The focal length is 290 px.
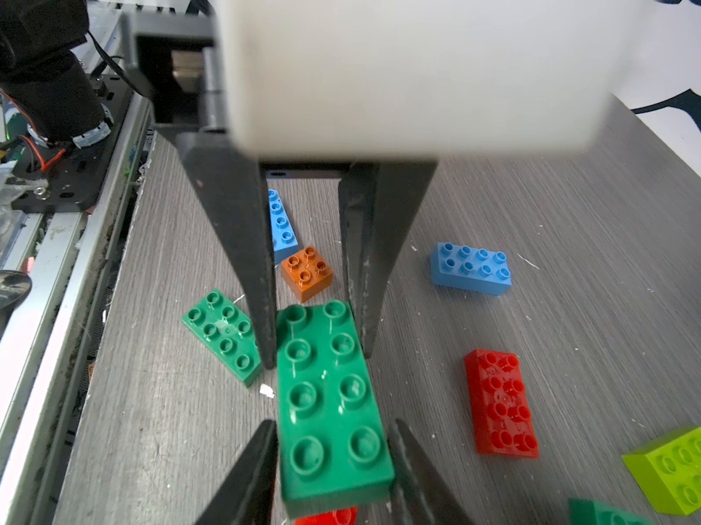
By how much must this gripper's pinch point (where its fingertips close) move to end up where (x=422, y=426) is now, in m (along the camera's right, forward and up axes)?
(0.054, 0.114, -0.056)

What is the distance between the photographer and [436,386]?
224mm

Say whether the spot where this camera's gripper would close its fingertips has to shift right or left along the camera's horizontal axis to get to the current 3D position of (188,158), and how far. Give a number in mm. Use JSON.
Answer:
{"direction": "left", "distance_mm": 41}

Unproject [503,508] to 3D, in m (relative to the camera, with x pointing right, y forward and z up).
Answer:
(0.096, 0.190, -0.145)

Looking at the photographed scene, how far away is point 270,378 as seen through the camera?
8.20 inches

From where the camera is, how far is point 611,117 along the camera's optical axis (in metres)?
0.506

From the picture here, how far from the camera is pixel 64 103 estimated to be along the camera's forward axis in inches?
10.10

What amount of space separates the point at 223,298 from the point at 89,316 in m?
0.107

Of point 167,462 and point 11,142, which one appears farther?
point 11,142

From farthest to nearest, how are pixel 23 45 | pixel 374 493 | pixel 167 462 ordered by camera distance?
pixel 23 45 > pixel 167 462 > pixel 374 493

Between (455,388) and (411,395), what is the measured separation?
36 mm

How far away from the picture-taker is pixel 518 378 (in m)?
0.215

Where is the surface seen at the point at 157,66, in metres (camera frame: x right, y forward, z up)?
(-0.056, 0.083, 0.053)

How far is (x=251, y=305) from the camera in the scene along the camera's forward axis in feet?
0.332

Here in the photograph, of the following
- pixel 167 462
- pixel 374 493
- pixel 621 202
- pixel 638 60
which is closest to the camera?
pixel 374 493

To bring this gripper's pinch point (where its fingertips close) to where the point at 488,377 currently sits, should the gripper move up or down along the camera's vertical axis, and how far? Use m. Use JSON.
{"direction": "down", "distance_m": 0.023}

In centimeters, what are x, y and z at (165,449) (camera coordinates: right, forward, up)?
(-11.7, 17.9, -11.0)

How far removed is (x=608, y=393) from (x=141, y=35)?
343 millimetres

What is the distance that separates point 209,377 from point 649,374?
353 mm

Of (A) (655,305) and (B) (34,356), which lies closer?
(B) (34,356)

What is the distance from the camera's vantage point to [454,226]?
1.033 feet

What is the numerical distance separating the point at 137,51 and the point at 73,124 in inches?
11.50

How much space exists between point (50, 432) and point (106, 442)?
0.136ft

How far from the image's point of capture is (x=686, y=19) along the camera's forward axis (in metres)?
0.454

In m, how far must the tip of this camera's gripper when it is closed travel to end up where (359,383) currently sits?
0.016

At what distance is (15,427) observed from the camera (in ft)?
0.578

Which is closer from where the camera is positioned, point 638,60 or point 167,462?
point 167,462
